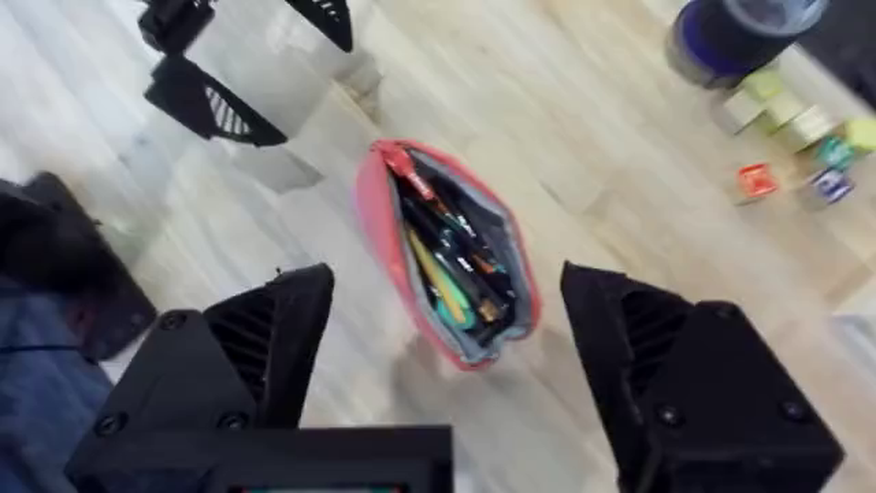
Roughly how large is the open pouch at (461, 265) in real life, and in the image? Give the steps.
True span ≈ 20.8 cm
Edge pixels: (386, 139), (507, 341)
Span in pixels = √((507 − 386)² + (341 − 139)²) = 235 px
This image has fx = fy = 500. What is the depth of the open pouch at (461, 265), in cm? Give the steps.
Distance from the camera = focal length × true span / span in pixels = 500 × 20.8 / 235 = 44.3 cm
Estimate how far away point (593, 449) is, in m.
0.460
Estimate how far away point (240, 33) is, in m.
0.554
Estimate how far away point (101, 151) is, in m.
0.530
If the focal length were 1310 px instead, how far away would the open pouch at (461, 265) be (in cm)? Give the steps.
Distance from the camera = focal length × true span / span in pixels = 1310 × 20.8 / 235 = 115.9 cm
